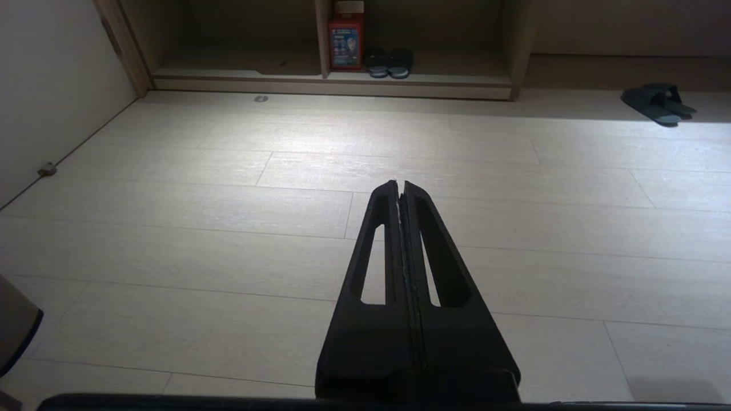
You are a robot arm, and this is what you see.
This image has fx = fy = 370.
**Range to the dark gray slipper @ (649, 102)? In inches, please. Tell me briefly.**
It's 58.6 inches away.

